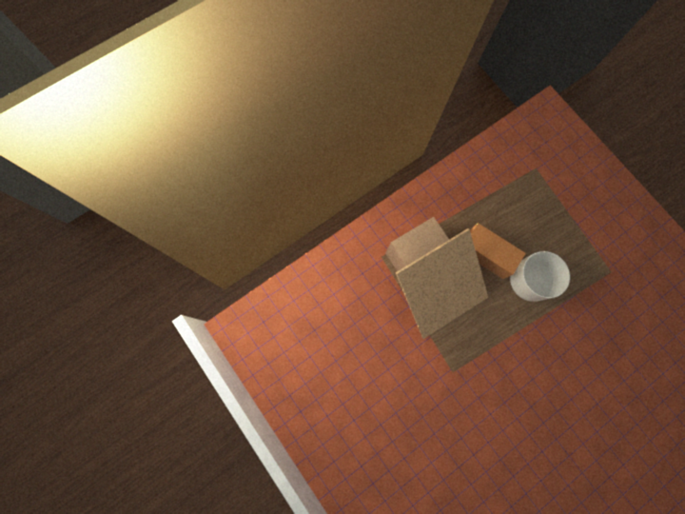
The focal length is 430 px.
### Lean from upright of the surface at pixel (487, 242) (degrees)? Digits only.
90

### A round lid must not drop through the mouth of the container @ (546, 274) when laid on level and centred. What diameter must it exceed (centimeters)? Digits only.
10

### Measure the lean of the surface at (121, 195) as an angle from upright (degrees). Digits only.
0

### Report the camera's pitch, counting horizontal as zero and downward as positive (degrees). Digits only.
77

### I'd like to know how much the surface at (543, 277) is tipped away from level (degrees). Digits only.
0

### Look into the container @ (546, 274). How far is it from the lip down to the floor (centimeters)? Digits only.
7

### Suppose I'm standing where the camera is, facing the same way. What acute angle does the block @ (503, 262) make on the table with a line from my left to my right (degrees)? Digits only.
34

